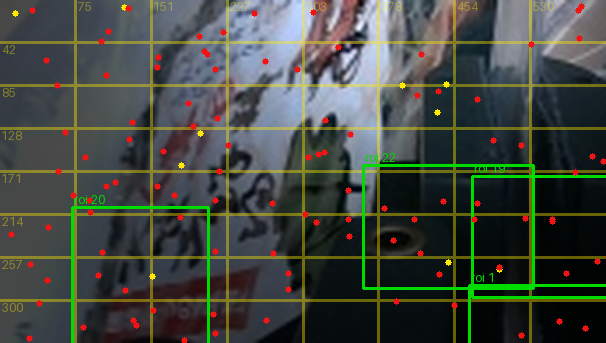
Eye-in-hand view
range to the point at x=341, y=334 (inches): 2.5
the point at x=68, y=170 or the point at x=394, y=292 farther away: point at x=68, y=170
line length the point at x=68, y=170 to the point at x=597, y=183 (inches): 10.2
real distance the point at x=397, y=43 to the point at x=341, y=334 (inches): 3.4
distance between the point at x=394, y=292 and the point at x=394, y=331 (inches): 0.2
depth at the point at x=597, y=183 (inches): 2.9
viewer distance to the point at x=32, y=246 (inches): 11.6
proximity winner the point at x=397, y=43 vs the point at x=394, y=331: point at x=394, y=331
